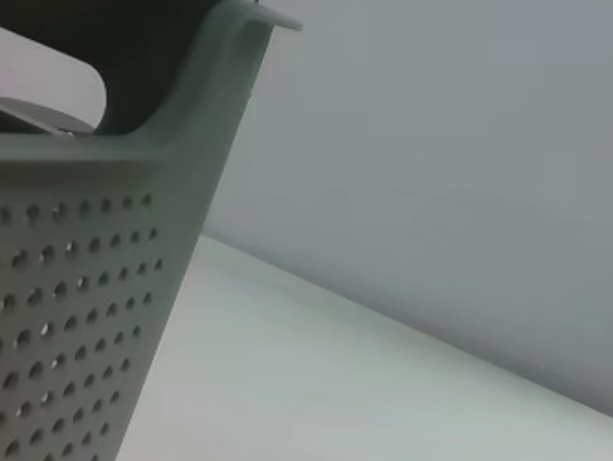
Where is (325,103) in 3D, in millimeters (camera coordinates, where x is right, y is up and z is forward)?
(15, 96, 845)

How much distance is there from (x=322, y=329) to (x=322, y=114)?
7.43 inches

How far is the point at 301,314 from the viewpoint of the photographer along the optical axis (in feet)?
2.481

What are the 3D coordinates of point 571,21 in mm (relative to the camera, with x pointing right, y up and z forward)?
(187, 148, 787)

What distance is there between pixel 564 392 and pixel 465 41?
270 millimetres

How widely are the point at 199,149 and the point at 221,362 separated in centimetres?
32.9

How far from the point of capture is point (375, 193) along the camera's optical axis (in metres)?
0.845

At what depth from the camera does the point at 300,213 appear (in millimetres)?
863

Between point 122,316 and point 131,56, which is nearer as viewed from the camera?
point 122,316

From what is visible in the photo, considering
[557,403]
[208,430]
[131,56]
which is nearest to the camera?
[131,56]

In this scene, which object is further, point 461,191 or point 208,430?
point 461,191

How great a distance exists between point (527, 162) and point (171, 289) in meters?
0.530

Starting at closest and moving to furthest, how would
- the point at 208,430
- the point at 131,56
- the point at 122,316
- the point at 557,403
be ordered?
the point at 122,316
the point at 131,56
the point at 208,430
the point at 557,403

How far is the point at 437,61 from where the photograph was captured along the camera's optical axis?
0.817 meters

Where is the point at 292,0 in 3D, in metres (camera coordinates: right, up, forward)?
(-0.010, 0.172, 0.841)

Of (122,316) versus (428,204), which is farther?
(428,204)

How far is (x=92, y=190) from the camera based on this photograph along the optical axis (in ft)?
0.825

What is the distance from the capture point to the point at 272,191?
867mm

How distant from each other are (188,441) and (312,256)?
1.239 ft

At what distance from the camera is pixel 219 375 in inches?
23.31

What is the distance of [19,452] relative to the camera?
271 millimetres

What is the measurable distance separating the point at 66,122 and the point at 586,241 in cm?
47.0

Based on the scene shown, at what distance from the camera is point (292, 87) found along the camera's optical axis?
0.851 meters
